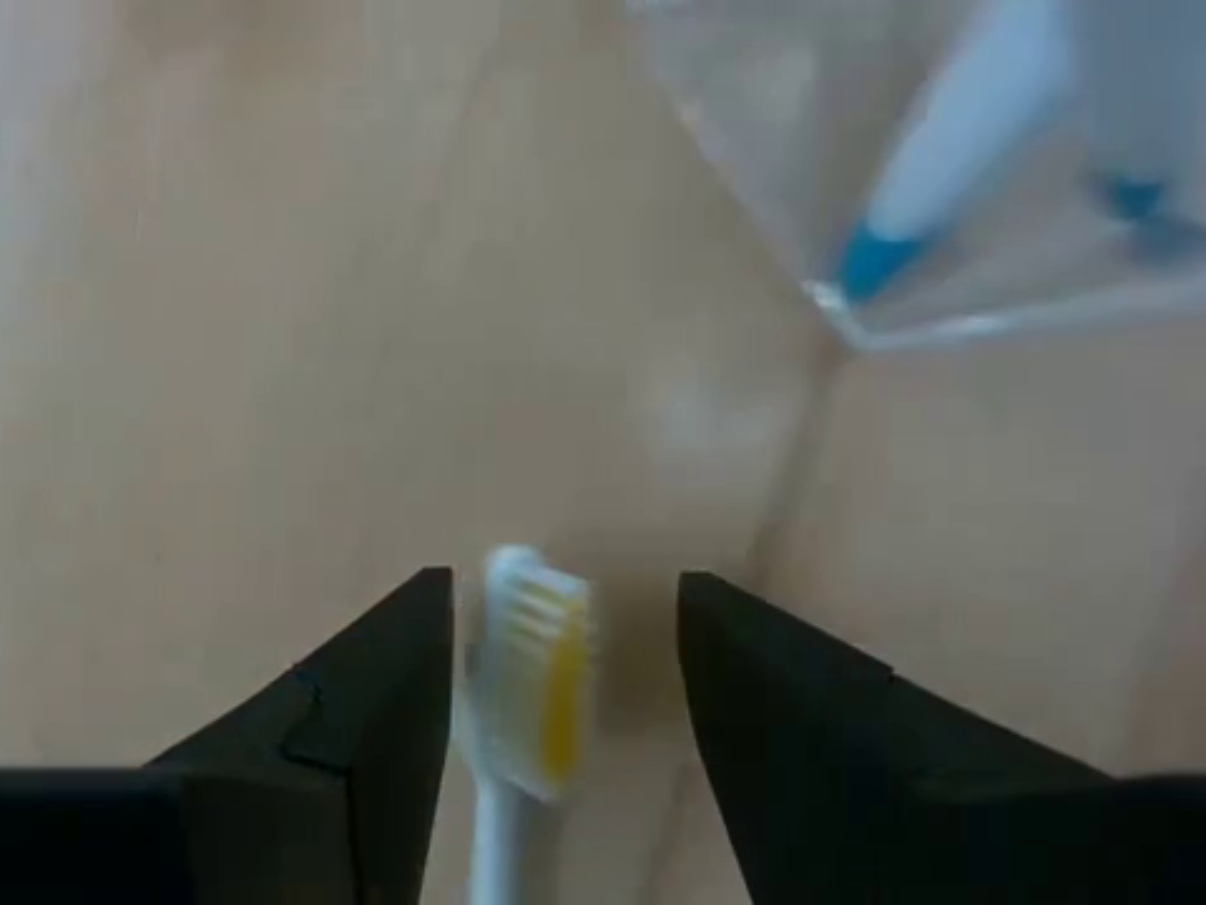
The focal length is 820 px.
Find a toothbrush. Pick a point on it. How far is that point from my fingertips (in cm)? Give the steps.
Where the fingertips would meet: pixel (567, 602), depth ≈ 11.0 cm
Toothbrush: pixel (996, 89), depth ≈ 11.1 cm
Ahead = object depth − fingertip depth = 11.1 − 11.0 = 0.1 cm
Right of the fingertips ≈ 5.9 cm
Down from the fingertips ≈ -7.0 cm
Distance = √(ahead² + right² + down²) = √(0.1² + 5.9² + (-7.0)²) = 9.2 cm
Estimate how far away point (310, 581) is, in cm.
11.6
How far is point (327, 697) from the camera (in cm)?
7.0
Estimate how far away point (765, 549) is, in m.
0.114
